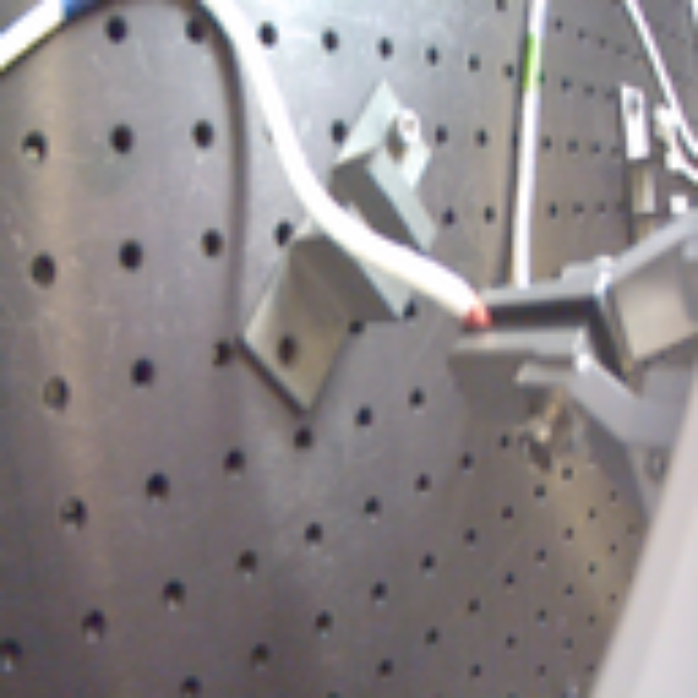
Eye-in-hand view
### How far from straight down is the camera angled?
36°.

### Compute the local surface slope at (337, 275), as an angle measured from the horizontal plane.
88°.

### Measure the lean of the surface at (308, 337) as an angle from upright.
89°.

